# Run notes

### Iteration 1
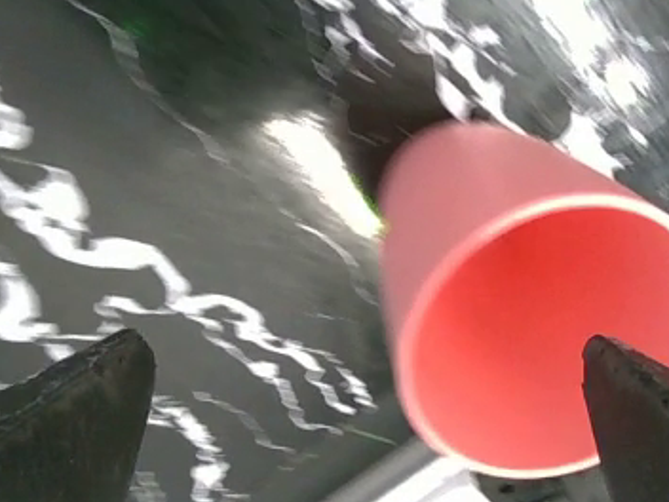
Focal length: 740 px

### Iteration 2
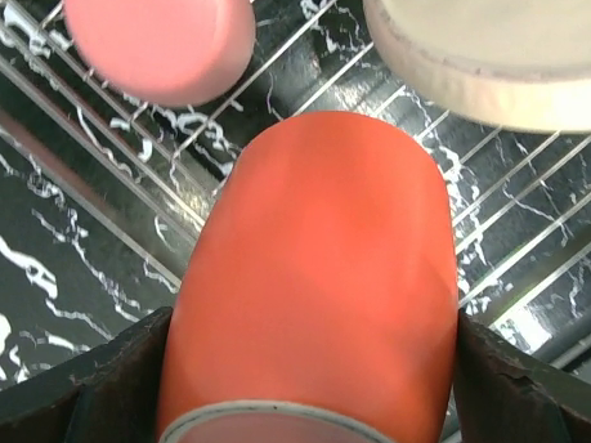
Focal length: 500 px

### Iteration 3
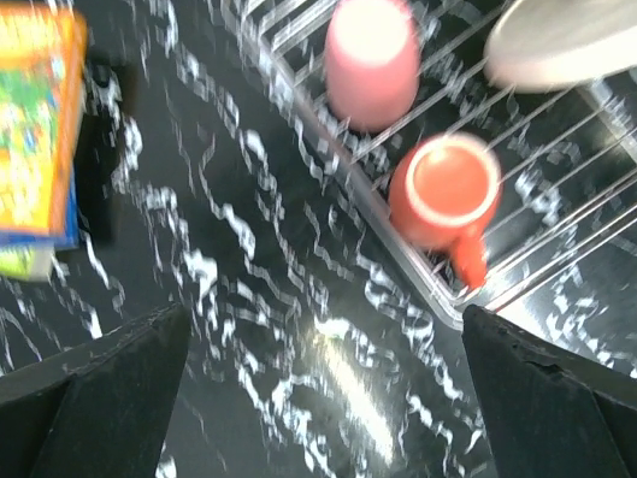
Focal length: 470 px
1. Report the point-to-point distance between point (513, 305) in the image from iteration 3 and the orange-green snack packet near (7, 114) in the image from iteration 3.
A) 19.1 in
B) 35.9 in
A)
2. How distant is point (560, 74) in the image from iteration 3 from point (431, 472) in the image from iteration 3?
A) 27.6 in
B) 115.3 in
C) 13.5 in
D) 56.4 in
C)
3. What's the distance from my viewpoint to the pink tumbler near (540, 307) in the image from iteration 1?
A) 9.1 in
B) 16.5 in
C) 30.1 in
A)
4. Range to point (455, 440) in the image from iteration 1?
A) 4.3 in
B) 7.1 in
B)
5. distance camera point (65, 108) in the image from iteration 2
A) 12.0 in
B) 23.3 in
A)
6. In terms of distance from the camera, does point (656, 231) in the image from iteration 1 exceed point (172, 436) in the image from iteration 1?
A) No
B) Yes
A)
